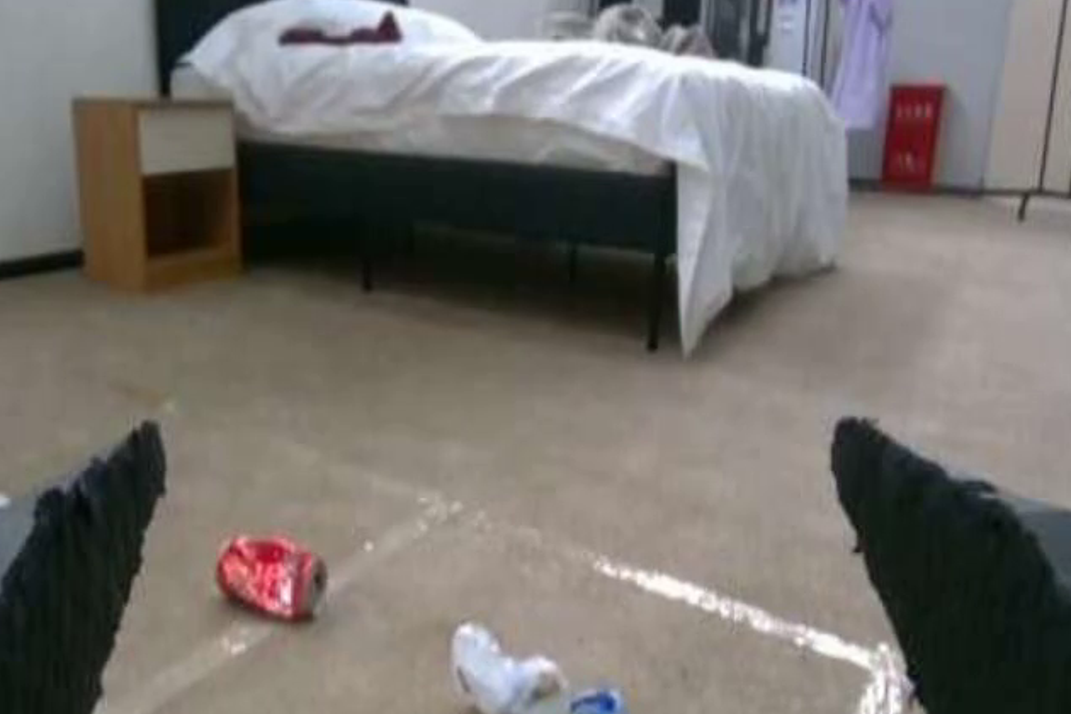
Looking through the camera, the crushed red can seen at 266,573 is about 1.035 m away.
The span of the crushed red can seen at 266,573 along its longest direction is 0.140 m.
